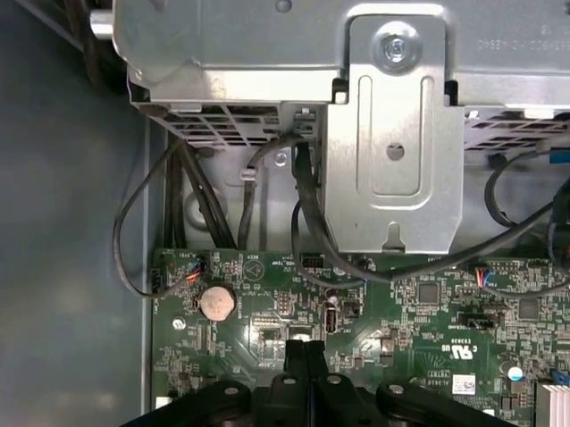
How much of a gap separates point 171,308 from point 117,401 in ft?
0.177

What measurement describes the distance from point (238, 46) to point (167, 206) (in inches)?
4.88

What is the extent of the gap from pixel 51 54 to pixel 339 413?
0.475 ft

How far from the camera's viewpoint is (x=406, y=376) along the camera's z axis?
0.206 metres

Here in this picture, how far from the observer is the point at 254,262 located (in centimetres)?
20.8

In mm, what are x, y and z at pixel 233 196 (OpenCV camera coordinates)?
(-33, -11, 225)

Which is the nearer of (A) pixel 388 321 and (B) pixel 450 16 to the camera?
(B) pixel 450 16

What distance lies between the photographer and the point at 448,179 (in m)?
0.125

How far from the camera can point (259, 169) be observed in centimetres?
22.2

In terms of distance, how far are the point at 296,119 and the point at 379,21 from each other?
1.82 inches

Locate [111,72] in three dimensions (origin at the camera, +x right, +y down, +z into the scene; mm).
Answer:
(-69, -56, 140)

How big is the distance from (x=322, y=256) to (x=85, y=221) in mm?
122

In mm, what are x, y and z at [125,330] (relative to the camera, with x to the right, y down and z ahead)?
(-83, 61, 182)

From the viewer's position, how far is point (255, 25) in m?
0.127

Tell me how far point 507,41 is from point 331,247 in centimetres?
9.7

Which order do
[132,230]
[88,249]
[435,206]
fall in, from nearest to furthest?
[435,206] → [88,249] → [132,230]

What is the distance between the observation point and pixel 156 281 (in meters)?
0.201

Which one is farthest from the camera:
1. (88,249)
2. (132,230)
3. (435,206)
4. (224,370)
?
(224,370)

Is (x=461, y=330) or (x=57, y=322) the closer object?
(x=57, y=322)

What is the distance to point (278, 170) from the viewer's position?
0.727ft

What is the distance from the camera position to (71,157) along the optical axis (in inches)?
5.33

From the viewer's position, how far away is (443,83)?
0.409 feet

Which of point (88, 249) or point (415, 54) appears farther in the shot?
point (88, 249)
